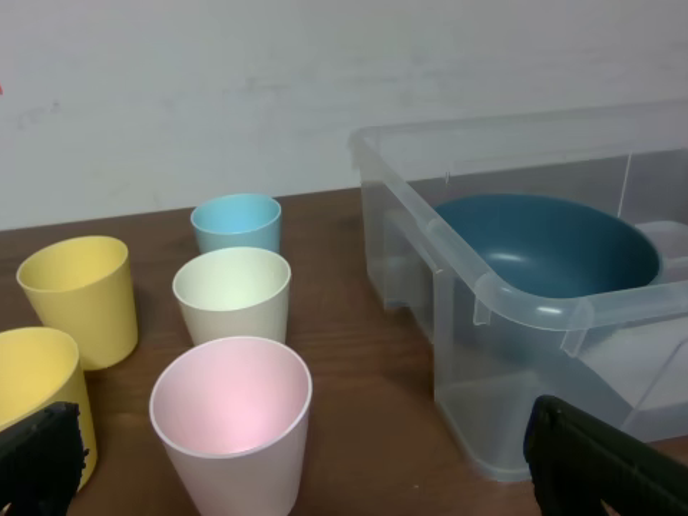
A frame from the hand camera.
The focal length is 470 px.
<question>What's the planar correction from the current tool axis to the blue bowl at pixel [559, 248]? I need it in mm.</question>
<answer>Right by 223 mm, down by 91 mm.</answer>
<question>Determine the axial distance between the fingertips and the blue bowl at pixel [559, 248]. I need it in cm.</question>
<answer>28.3 cm.</answer>
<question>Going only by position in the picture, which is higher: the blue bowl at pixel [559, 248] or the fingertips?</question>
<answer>The blue bowl at pixel [559, 248].</answer>
